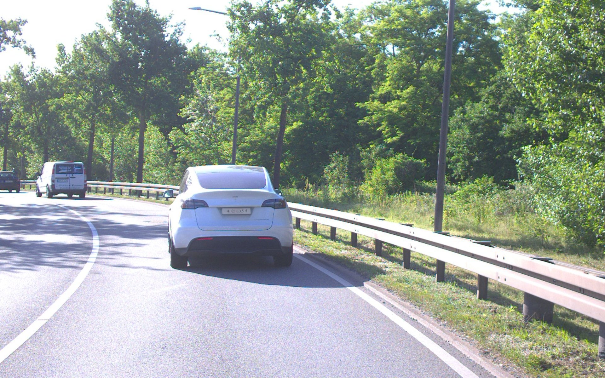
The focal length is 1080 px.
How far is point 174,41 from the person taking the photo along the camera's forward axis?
52.8 meters

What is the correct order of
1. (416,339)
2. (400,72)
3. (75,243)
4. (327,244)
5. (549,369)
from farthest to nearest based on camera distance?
1. (400,72)
2. (75,243)
3. (327,244)
4. (416,339)
5. (549,369)

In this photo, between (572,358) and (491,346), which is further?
(491,346)

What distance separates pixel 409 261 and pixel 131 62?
38053 millimetres

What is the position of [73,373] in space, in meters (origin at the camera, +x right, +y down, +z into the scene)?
(-1.69, 1.39, 8.05)

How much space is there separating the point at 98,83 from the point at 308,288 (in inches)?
2052

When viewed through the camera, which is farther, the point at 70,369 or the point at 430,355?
the point at 430,355

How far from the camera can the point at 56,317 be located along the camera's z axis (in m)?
11.2

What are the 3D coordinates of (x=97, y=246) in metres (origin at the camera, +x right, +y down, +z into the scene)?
(-4.04, 1.20, 21.46)

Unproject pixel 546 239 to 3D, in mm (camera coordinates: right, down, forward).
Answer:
(5436, 1202, 23870)

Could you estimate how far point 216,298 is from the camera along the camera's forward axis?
507 inches

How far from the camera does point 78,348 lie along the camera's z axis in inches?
362

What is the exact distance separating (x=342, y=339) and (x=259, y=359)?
1309 millimetres

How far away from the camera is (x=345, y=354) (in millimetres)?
8908

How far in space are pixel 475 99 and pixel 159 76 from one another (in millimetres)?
16035

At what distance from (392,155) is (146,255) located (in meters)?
37.3

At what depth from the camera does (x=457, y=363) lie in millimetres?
8469

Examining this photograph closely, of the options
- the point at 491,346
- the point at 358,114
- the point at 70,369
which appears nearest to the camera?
the point at 70,369

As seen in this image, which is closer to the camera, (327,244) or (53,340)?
(53,340)

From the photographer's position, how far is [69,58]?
65.2 metres

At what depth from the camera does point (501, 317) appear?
10432 millimetres

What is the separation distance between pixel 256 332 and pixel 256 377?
218 cm

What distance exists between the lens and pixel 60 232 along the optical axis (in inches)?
1014
